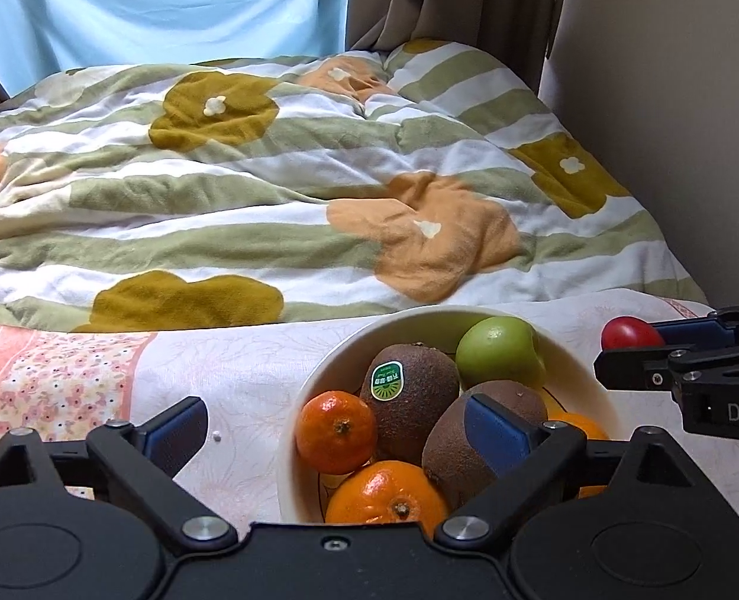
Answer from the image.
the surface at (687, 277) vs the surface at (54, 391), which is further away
surface at (687, 277)
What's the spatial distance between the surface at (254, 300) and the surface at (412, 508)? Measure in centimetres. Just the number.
38.6
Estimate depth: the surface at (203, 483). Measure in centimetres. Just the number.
21.1
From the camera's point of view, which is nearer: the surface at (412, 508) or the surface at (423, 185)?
surface at (412, 508)
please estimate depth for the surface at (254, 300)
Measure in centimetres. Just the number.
51.2
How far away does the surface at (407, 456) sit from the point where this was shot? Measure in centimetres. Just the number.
20.7
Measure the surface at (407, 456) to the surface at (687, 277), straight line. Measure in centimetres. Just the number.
63.3
